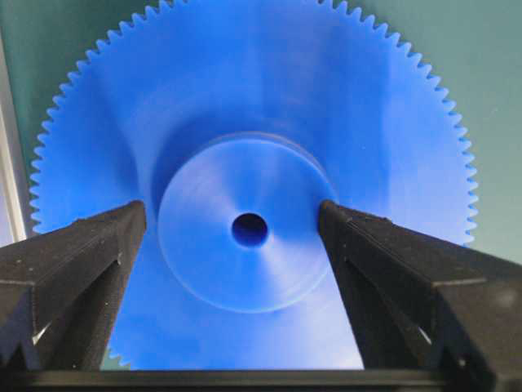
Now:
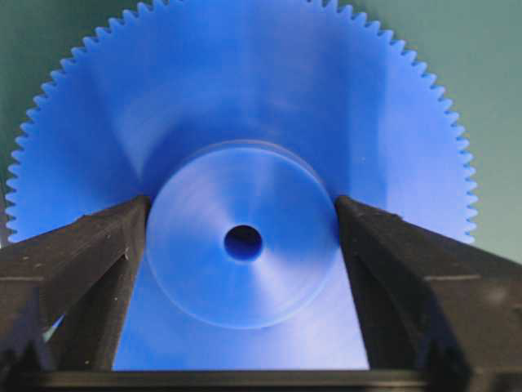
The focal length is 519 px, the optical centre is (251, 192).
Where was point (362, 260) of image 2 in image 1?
on the gripper
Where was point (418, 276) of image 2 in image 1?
on the gripper
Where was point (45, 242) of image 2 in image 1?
on the gripper
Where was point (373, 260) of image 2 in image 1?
on the gripper
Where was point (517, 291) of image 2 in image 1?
on the gripper
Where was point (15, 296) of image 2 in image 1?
on the gripper
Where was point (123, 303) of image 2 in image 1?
moved
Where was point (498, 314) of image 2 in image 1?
on the gripper
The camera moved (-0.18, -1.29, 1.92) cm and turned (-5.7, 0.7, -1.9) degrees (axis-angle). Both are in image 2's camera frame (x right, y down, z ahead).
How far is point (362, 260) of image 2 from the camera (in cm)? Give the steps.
Same point in image 1: it moves with the camera, so can't triangulate
Estimated depth ≈ 13.3 cm
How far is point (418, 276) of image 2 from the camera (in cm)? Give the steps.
Same point in image 1: it moves with the camera, so can't triangulate
Estimated depth ≈ 9.7 cm
